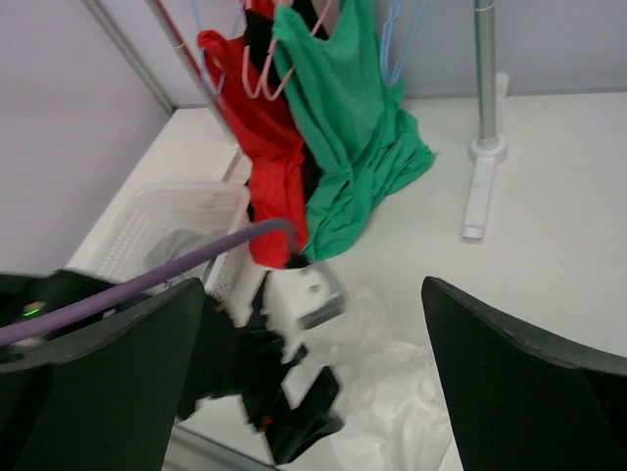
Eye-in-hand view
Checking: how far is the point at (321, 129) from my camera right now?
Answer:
0.533 metres
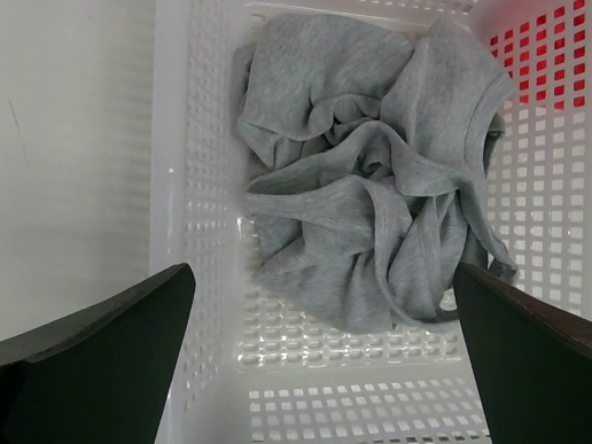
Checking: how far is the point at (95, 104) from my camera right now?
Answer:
0.313 metres
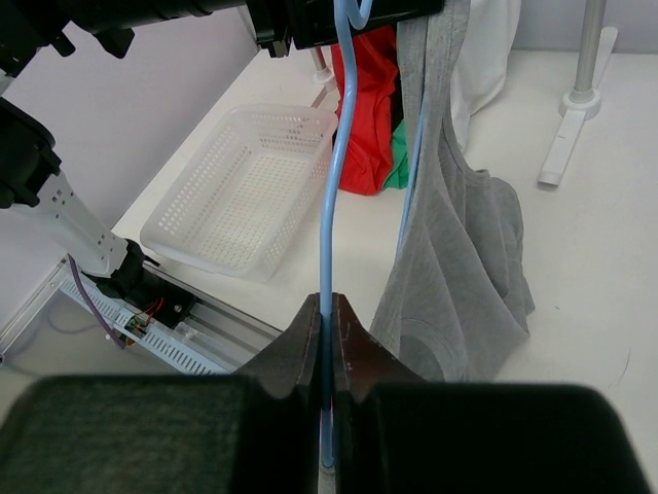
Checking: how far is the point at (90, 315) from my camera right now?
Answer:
0.782 metres
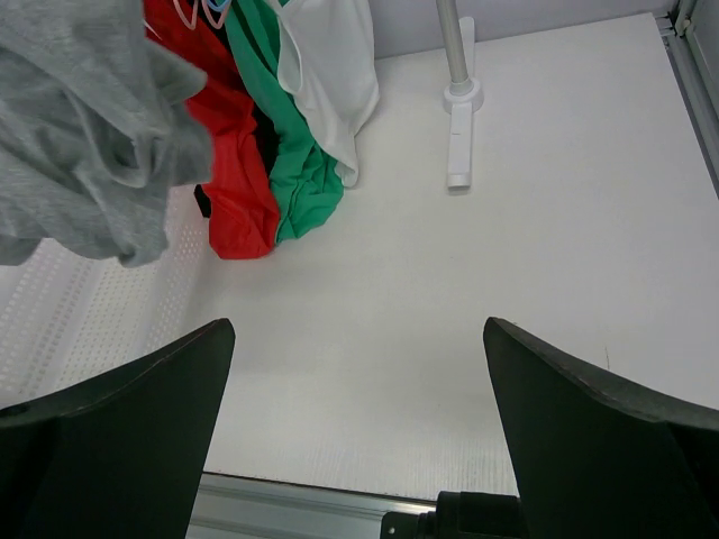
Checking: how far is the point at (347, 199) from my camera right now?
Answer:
0.638 metres
